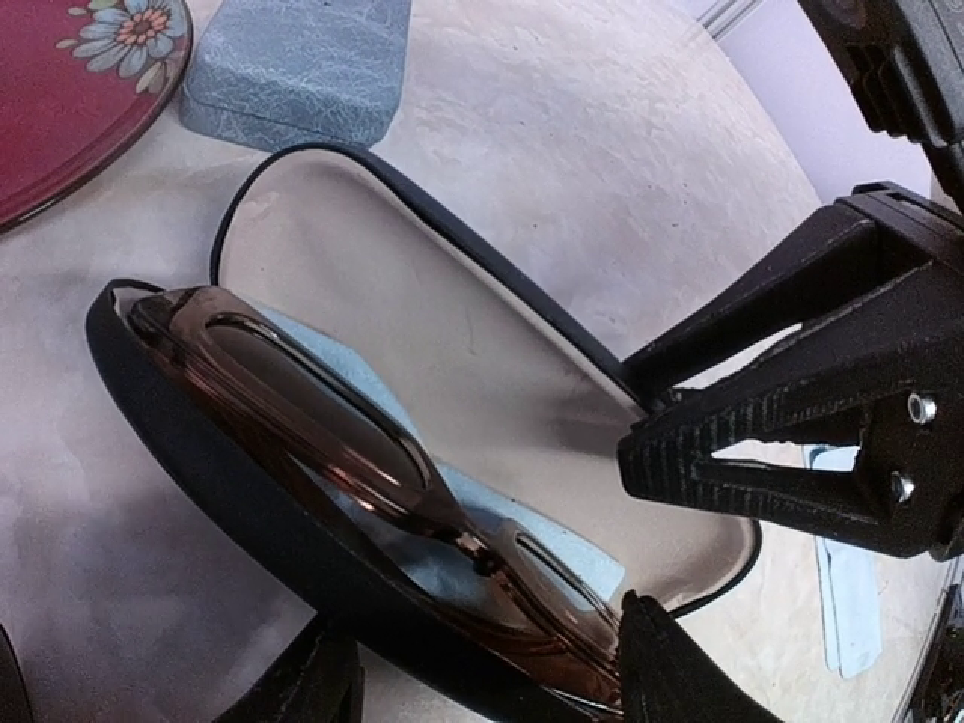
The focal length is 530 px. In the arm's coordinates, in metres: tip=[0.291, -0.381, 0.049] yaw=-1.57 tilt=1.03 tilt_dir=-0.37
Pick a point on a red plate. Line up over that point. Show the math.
Red plate: pixel (92, 71)
Going straight down, the gripper lands at: (490, 626)
Offset right in the image ≈ -0.130 m
Offset up in the image ≈ 0.144 m
Image right, in the arm's axes = (cos(yaw), sin(yaw)) = (cos(-1.57), sin(-1.57)) = (0.001, -1.000)
Image up, in the arm's axes = (-sin(yaw), cos(yaw)) = (1.000, 0.001)
Move = offset right × image right + offset up × image up = -0.130 × (0.001, -1.000) + 0.144 × (1.000, 0.001) = (0.144, 0.130) m
Goal = tip + move = (0.291, -0.381) + (0.144, 0.130) = (0.435, -0.251) m
Length of the move = √(0.144² + 0.130²) = 0.194 m
Lined up to begin with (within 0.02 m)? 0.194 ≥ 0.02, so no
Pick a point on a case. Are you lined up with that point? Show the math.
Case: pixel (289, 71)
Going straight down, the gripper lands at: (490, 626)
Offset right in the image ≈ -0.062 m
Offset up in the image ≈ 0.136 m
Image right, in the arm's axes = (cos(yaw), sin(yaw)) = (cos(-1.57), sin(-1.57)) = (0.001, -1.000)
Image up, in the arm's axes = (-sin(yaw), cos(yaw)) = (1.000, 0.001)
Move = offset right × image right + offset up × image up = -0.062 × (0.001, -1.000) + 0.136 × (1.000, 0.001) = (0.136, 0.062) m
Goal = tip + move = (0.291, -0.381) + (0.136, 0.062) = (0.427, -0.319) m
Length of the move = √(0.136² + 0.062²) = 0.149 m
Lined up (within 0.02 m)? 0.149 ≥ 0.02, so no
